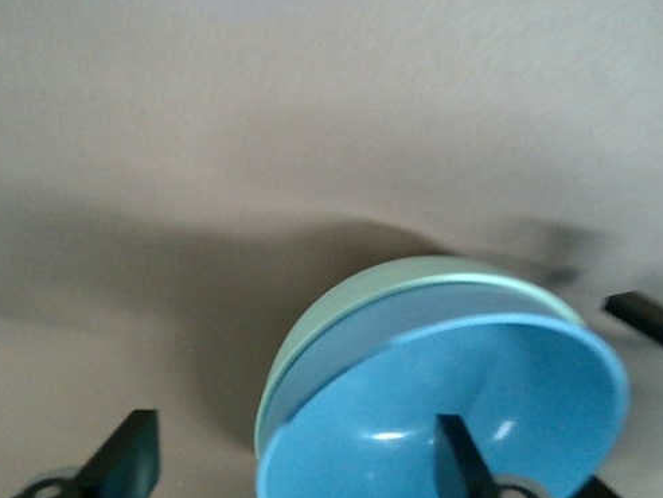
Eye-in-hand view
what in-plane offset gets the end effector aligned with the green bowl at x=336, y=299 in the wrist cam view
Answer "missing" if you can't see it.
Before approaching the green bowl at x=336, y=299, the arm must first move 13 millimeters to the right and 43 millimeters up.
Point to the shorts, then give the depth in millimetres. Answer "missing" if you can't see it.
missing
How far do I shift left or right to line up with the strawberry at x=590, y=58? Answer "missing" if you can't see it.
missing
